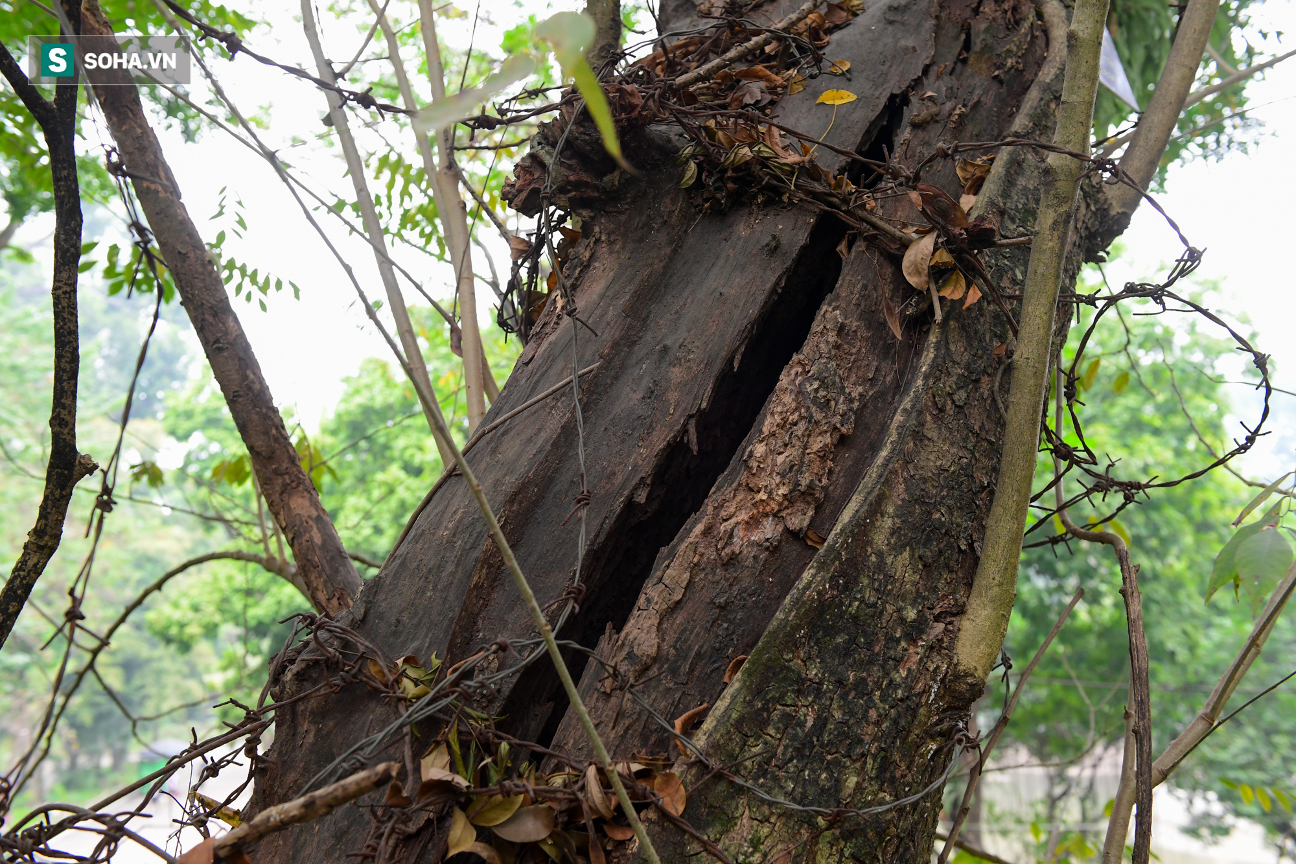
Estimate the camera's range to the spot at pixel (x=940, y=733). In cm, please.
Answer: The spot at pixel (x=940, y=733) is at a depth of 115.1 centimeters.
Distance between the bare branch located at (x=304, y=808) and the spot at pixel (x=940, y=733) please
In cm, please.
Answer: A string stretched from the bare branch located at (x=304, y=808) to the spot at pixel (x=940, y=733) would measure 76.6 centimeters.
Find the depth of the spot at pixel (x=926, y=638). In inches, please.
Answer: In this image, the depth of the spot at pixel (x=926, y=638) is roughly 45.9 inches.
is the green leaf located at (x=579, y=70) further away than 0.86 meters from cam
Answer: No
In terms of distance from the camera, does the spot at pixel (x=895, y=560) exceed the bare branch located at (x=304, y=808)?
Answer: Yes
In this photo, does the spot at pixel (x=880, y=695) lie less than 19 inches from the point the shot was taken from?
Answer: No
